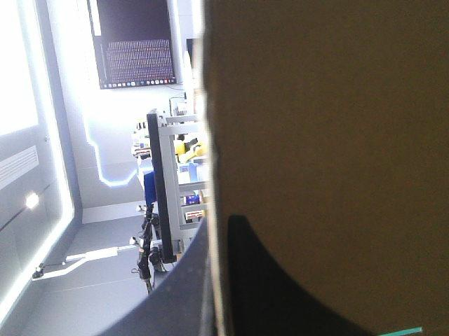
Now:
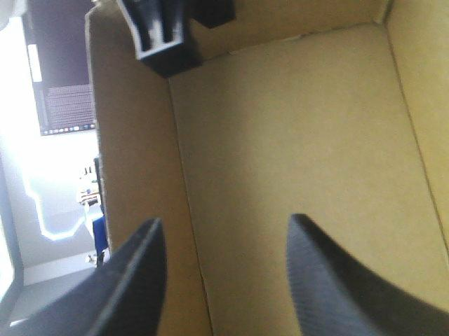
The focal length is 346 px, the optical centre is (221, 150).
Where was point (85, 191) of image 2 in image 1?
[139, 145]
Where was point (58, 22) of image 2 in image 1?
out of view
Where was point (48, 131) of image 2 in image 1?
[107, 85]
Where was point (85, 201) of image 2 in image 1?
[138, 154]
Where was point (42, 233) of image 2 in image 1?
[100, 179]
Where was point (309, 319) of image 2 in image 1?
on the gripper
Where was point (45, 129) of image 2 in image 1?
[104, 82]
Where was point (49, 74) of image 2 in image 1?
[109, 28]
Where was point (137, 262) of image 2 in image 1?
on the gripper
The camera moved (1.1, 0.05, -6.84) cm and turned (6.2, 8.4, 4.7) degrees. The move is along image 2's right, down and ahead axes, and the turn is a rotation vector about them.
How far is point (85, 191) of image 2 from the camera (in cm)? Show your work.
Same point in image 1: (139, 145)
Lens distortion: small
With the camera's turn undone = (139, 145) rotated by (-6.2, -8.4, -4.7) degrees = (84, 192)
Shift in x = 84 − 85 = -1 px, too small to triangulate
Estimated depth ≈ 324.4 cm
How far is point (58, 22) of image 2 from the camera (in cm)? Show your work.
Same point in image 1: out of view, so can't triangulate
Estimated depth ≈ 328.9 cm
